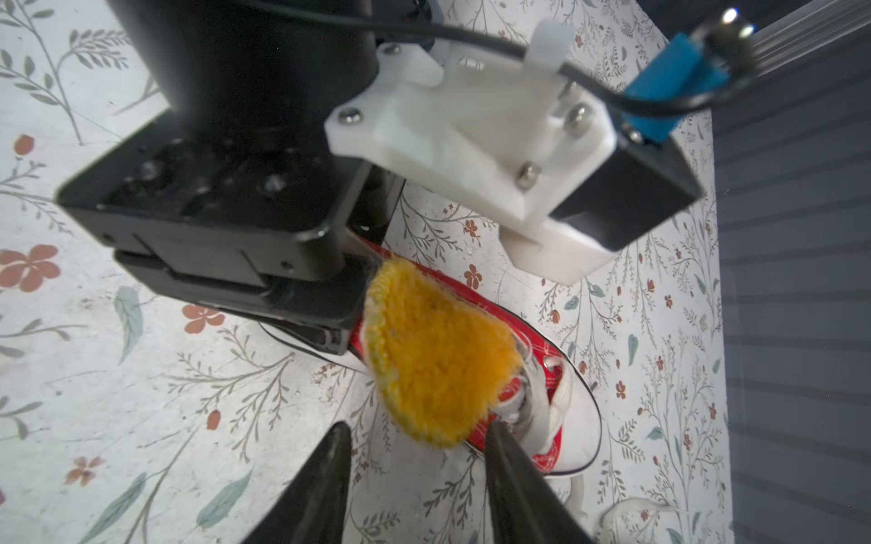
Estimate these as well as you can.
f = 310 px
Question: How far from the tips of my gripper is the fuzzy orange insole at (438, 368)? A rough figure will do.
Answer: 1 inch

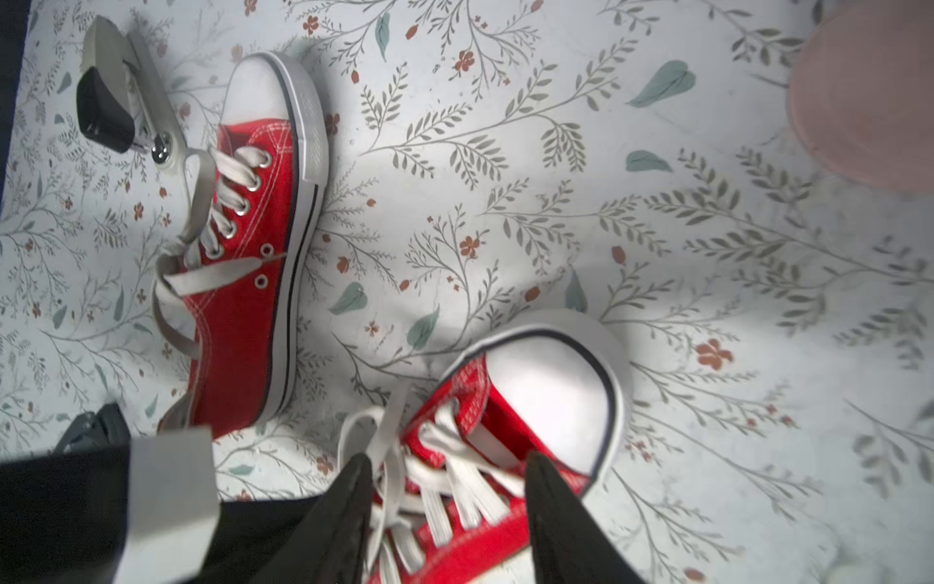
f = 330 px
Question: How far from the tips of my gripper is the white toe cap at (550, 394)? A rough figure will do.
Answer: 2 inches

